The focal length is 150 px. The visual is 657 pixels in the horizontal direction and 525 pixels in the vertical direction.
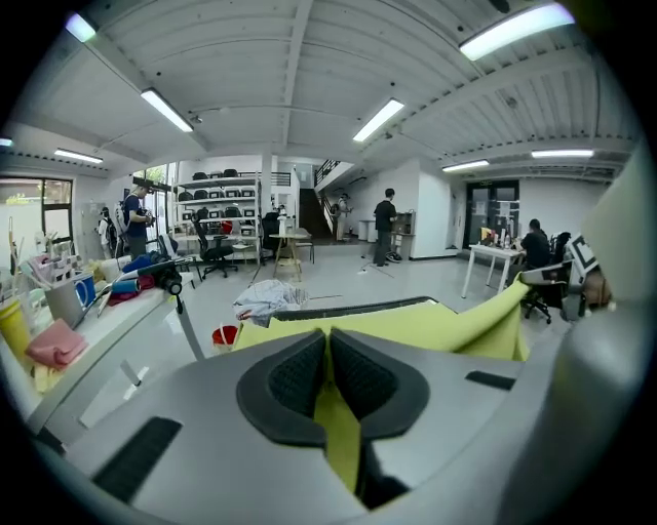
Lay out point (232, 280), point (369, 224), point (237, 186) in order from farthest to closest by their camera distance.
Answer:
point (369, 224) → point (237, 186) → point (232, 280)

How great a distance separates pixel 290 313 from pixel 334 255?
3676 millimetres

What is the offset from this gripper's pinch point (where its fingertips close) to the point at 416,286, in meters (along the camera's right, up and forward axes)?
(1.418, -0.415, 2.085)

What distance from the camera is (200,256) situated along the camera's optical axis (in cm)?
218.1

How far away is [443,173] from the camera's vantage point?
342.7 cm

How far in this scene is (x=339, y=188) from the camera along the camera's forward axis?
6616 mm

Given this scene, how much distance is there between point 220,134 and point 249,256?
8.937 ft

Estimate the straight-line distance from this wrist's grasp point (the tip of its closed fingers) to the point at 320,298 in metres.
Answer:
1.800

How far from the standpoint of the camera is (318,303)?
5.732ft

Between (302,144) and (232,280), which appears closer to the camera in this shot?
(232,280)

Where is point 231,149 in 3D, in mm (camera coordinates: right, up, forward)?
(-2191, 2525, 2843)

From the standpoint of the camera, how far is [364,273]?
2802 millimetres

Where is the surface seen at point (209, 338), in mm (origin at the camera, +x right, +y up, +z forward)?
(-973, -695, 1032)

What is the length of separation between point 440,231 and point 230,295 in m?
5.149

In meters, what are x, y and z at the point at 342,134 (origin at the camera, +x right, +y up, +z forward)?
(0.362, 2.597, 2.764)

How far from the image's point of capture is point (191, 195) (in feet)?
8.401

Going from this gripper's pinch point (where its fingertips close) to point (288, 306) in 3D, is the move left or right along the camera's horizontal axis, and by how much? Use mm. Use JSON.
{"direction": "left", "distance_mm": 218}

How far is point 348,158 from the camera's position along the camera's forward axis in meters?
3.600

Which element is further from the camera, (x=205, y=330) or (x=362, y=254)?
(x=362, y=254)

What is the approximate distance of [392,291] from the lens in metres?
2.051

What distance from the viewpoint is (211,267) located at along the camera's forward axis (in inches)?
96.76

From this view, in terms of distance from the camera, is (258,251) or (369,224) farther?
(369,224)

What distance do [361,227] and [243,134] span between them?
4.385m

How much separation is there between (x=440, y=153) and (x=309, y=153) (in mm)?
3245

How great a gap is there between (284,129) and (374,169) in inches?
132.17

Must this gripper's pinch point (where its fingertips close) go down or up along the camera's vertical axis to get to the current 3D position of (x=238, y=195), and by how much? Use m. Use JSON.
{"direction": "up", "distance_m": 1.344}

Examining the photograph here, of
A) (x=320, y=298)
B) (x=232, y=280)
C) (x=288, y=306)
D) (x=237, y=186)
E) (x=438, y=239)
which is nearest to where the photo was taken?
(x=288, y=306)
